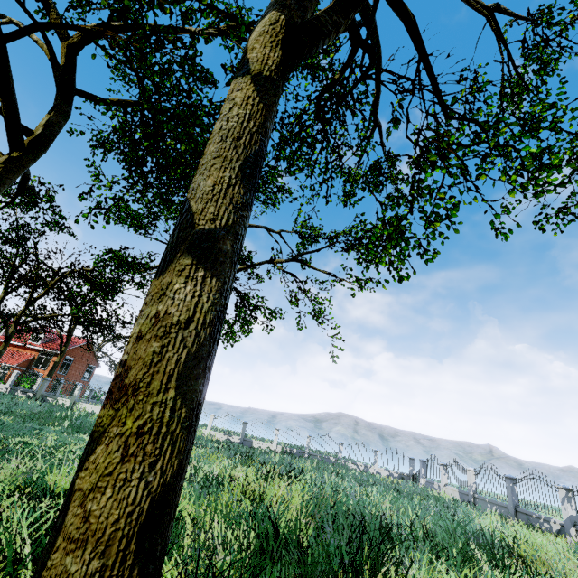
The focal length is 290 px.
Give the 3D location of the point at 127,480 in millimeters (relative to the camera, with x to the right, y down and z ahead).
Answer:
(-1289, 1534, 2311)

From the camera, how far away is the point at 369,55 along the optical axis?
7863 mm

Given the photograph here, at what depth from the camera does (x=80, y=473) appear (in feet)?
7.80

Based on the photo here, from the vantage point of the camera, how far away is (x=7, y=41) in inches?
312

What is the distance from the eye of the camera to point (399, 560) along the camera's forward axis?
199 inches

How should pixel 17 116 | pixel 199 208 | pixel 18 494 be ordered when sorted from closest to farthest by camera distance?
1. pixel 199 208
2. pixel 18 494
3. pixel 17 116

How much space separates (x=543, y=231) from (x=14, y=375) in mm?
43560

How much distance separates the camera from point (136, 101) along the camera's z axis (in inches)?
480

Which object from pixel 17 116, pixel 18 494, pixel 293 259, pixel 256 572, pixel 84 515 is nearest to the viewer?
pixel 84 515

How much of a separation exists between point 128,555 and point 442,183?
33.5 feet

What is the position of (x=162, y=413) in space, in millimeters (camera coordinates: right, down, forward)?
(-1111, 1088, 2531)

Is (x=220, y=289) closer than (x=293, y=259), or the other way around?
(x=220, y=289)

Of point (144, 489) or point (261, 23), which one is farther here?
point (261, 23)

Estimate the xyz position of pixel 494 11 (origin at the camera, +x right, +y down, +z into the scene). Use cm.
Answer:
(832, -1125, 1170)

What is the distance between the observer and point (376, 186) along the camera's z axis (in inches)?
930

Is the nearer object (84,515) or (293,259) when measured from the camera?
(84,515)

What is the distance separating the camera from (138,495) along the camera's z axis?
90.9 inches

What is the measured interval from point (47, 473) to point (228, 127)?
7.98 metres

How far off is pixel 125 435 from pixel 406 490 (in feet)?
66.5

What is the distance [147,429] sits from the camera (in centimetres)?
245

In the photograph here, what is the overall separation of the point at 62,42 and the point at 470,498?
97.1 feet

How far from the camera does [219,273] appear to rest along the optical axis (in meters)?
3.12

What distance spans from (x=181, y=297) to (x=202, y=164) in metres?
1.73
